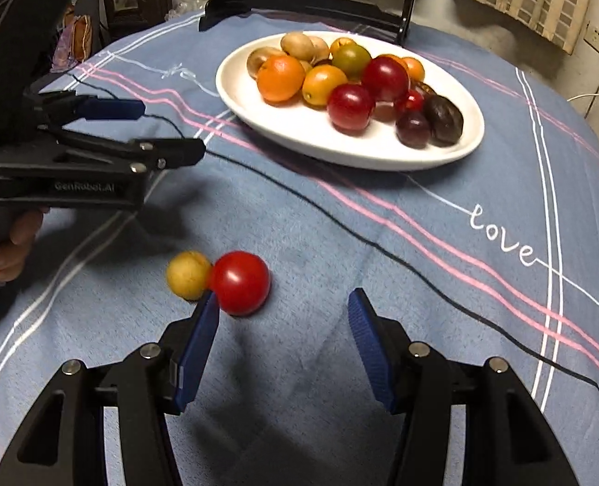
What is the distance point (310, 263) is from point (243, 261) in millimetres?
43

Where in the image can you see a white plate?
(465, 139)

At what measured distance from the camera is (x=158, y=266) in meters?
0.159

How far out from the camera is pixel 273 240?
0.564 ft

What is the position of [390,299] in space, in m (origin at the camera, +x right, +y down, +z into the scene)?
(0.052, 0.032, 0.153)

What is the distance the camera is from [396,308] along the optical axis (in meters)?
0.151

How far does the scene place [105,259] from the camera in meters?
0.157

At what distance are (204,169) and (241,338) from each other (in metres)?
0.127

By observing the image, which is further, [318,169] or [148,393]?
[318,169]

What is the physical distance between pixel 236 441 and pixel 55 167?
145 millimetres

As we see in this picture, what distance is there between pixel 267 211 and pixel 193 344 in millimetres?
113

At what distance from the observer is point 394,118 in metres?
0.226

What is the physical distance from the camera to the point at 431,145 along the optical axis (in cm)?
21.2

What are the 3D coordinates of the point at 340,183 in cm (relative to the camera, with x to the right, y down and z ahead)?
(2.9, -4.1, 19.6)

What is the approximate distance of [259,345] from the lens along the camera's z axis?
0.457 ft

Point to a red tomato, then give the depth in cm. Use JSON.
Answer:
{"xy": [239, 282], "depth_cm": 13.2}

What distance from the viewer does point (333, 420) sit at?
11.9 cm

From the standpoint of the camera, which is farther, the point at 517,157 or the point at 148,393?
the point at 517,157

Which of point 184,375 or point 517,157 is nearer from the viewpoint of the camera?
point 184,375

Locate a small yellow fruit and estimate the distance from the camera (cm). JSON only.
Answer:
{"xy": [188, 275], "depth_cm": 13.6}
